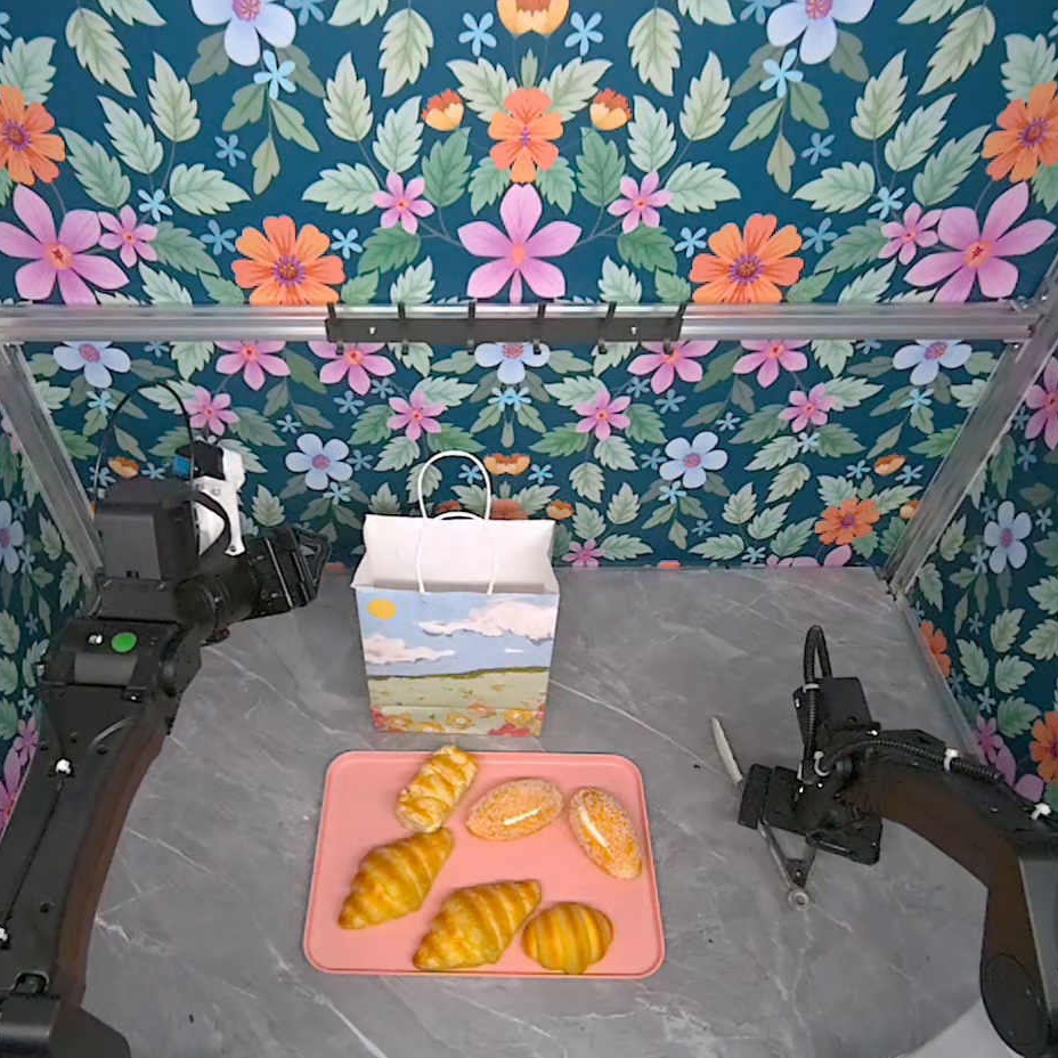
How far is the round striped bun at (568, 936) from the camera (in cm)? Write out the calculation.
True span ≈ 8.9 cm
Endpoints: (529, 916), (608, 955)
Span in the image = √((608 − 529)² + (955 − 916)²) = 88 px
Focal length ≈ 840 px
Distance = focal length × true span / span in the image = 840 × 8.9 / 88 = 85.0 cm
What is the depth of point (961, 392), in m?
1.043
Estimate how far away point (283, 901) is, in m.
0.927
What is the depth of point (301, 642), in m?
1.156
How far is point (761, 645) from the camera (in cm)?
115.0
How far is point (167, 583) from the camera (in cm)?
56.7
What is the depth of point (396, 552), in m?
0.963
